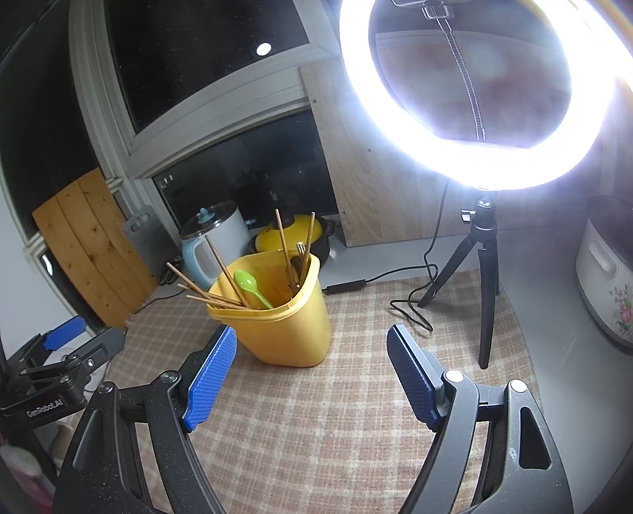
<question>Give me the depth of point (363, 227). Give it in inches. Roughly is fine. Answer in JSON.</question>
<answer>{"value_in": 20}</answer>
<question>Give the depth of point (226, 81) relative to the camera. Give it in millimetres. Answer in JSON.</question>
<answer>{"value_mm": 407}</answer>
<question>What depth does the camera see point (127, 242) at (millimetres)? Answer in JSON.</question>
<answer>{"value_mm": 591}</answer>
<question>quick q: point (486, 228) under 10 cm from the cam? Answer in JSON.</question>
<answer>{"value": false}</answer>
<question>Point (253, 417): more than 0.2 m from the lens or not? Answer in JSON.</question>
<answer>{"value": true}</answer>
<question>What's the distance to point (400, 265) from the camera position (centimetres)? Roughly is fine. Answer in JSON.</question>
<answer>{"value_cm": 45}</answer>
